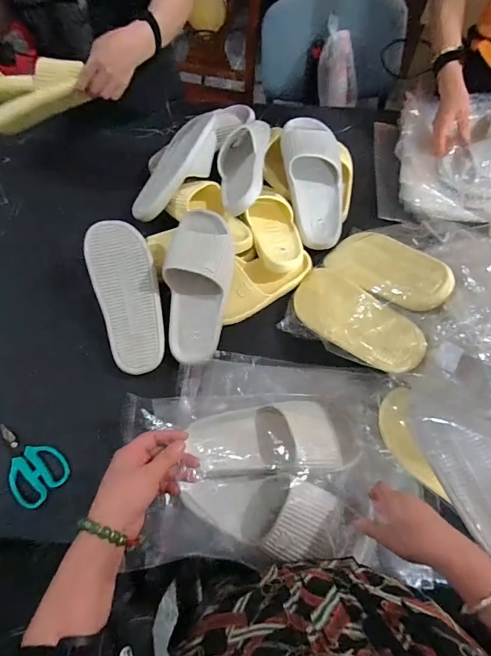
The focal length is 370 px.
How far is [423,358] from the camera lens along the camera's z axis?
20.53 inches

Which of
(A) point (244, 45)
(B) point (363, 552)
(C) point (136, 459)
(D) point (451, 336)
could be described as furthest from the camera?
(A) point (244, 45)

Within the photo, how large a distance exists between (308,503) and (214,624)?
0.20 metres

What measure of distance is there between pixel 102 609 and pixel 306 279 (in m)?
0.56

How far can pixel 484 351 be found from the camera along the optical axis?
44.3 cm

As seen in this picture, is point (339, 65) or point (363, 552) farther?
point (339, 65)

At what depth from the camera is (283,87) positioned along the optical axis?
1394 millimetres

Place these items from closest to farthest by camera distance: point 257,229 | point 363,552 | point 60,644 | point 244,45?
point 60,644
point 363,552
point 257,229
point 244,45

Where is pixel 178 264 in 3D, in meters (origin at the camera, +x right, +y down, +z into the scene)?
(-0.110, -0.104, 0.616)

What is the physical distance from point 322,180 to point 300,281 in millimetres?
213

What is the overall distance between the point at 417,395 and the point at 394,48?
50.63 inches

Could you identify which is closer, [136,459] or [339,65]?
[136,459]

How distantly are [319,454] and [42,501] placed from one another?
0.43 meters

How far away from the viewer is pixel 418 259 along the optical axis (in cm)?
57.7

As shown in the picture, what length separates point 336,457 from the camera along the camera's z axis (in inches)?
21.63

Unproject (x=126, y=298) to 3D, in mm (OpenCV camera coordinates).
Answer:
(-210, -52, 656)

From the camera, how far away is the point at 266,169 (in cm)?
82.4

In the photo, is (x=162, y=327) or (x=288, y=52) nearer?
(x=162, y=327)

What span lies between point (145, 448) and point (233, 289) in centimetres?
32.2

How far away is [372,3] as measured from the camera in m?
1.20

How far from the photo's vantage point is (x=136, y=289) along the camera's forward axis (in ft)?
2.17

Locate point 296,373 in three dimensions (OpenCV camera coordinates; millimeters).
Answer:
(87, 77, 635)

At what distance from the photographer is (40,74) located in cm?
69.2
